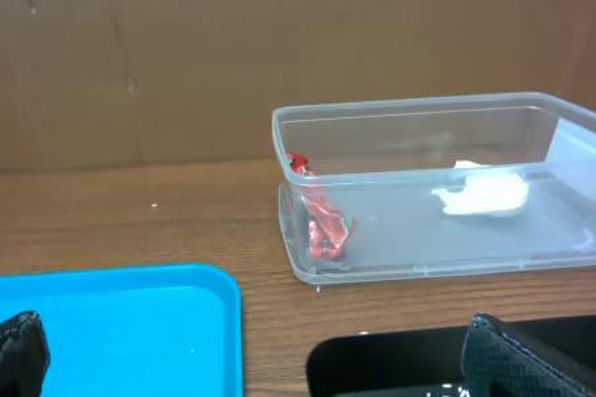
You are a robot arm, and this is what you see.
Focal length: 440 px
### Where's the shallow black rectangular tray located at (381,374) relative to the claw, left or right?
right

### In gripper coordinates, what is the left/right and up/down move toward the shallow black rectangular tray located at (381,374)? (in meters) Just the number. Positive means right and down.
0.081, 0.159

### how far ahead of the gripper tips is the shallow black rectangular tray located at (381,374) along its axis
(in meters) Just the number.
0.128

